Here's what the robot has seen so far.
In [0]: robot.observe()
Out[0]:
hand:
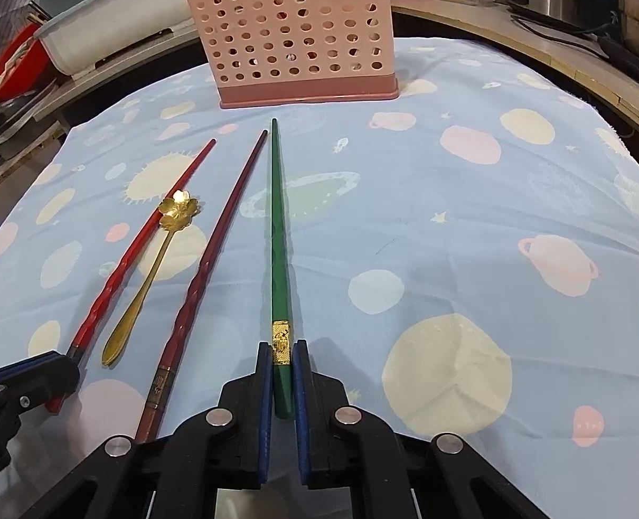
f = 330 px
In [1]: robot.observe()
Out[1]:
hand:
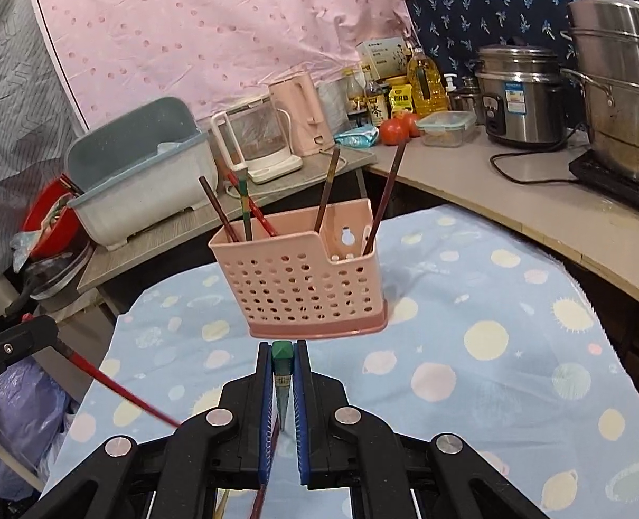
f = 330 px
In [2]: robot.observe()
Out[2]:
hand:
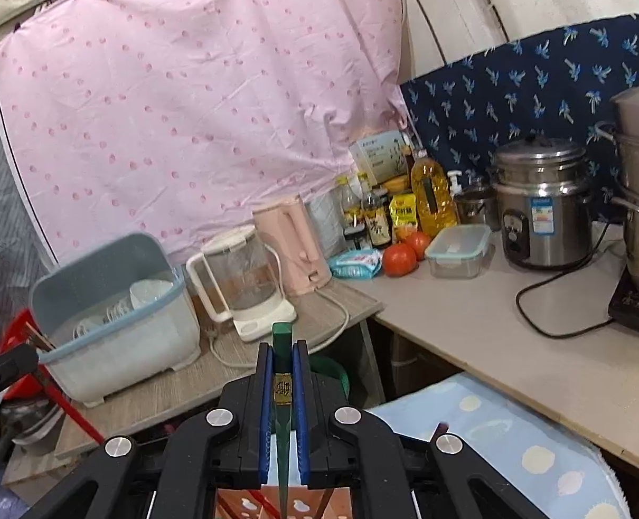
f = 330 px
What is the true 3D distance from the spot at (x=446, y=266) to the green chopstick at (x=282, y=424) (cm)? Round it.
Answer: The spot at (x=446, y=266) and the green chopstick at (x=282, y=424) sit about 68 cm from each other.
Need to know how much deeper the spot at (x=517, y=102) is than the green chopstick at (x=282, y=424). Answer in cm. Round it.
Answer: Depth-wise, the spot at (x=517, y=102) exceeds the green chopstick at (x=282, y=424) by 61 cm.
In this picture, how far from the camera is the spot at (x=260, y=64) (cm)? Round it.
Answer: In this image, the depth of the spot at (x=260, y=64) is roughly 88 cm.
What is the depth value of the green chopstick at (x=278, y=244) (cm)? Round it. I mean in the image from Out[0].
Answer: The distance between the lens and the green chopstick at (x=278, y=244) is 17 cm.
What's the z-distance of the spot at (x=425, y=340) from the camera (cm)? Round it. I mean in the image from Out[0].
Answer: The estimated depth of the spot at (x=425, y=340) from the camera is 13 cm.
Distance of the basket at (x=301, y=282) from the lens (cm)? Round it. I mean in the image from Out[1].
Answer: From where the picture was taken, the basket at (x=301, y=282) is about 36 cm away.
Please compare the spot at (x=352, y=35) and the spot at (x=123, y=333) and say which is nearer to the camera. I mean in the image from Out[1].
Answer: Between the spot at (x=352, y=35) and the spot at (x=123, y=333), the one that comes first in depth is the spot at (x=123, y=333).
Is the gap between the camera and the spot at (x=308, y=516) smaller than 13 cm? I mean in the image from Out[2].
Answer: no
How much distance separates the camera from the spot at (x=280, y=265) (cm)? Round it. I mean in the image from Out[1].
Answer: From where the picture was taken, the spot at (x=280, y=265) is about 36 cm away.
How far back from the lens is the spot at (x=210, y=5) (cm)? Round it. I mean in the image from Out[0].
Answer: The spot at (x=210, y=5) appears at a camera distance of 22 cm.
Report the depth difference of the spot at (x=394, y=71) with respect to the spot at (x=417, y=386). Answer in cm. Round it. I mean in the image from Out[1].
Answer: Along the optical axis, the spot at (x=394, y=71) is offset behind the spot at (x=417, y=386) by 81 cm.
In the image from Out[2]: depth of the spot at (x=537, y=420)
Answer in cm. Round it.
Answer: The spot at (x=537, y=420) lies at roughly 35 cm from the camera.
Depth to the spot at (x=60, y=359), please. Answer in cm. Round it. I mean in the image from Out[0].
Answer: The depth of the spot at (x=60, y=359) is 11 cm.
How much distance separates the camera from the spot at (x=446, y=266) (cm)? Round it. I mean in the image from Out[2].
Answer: From the lens, the spot at (x=446, y=266) is about 72 cm away.
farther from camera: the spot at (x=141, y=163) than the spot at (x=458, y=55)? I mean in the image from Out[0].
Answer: no
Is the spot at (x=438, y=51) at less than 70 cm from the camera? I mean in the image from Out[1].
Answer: no
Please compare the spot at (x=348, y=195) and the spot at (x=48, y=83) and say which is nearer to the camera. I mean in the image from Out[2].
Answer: Of the spot at (x=348, y=195) and the spot at (x=48, y=83), the lower depth value goes to the spot at (x=48, y=83).
